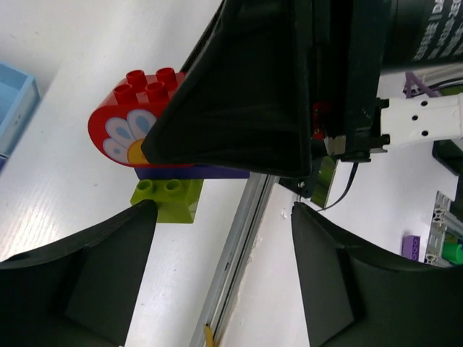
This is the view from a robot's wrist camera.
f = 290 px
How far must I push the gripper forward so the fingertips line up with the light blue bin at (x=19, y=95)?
Roughly 12.0 centimetres ahead of the tips.
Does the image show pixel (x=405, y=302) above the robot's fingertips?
No.
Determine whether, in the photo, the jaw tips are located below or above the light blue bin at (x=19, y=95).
In the photo, the jaw tips are below the light blue bin at (x=19, y=95).
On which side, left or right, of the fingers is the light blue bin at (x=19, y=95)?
Left, judging by the image.
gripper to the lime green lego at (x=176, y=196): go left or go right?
Left, no doubt.
